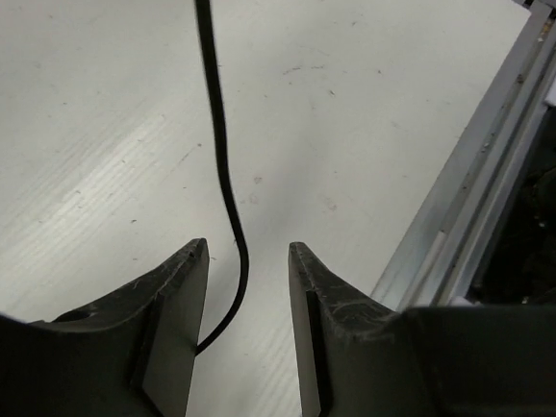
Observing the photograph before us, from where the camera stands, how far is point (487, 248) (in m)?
0.279

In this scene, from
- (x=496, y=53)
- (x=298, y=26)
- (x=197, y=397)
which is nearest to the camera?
(x=197, y=397)

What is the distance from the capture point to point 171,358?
9.2 cm

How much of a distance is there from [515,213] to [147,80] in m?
0.292

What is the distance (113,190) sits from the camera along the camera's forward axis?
241 millimetres

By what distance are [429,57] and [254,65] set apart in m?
0.160

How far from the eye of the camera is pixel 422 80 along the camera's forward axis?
0.328m

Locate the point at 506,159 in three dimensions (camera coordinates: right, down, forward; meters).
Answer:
(0.194, -0.042, 0.328)

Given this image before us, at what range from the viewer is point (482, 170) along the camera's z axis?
326 mm

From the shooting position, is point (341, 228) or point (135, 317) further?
point (341, 228)

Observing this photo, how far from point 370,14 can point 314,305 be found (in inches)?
13.21

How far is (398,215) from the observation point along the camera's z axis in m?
0.276

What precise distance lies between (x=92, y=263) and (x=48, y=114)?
11.2 centimetres

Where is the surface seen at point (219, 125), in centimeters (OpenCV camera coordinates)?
(-4.3, -6.1, 27.4)

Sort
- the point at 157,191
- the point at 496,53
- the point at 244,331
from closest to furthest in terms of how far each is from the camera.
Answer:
the point at 244,331 → the point at 157,191 → the point at 496,53

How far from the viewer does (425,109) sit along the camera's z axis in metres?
0.317

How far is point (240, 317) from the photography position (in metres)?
0.229

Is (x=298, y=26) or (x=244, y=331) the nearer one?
(x=244, y=331)

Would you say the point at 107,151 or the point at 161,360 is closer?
the point at 161,360

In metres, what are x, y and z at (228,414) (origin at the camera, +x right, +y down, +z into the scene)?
(-0.028, 0.115, 0.209)

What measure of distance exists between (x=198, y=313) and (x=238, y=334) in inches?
4.14

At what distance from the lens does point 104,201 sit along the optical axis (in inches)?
9.35

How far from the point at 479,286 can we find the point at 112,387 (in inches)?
10.35
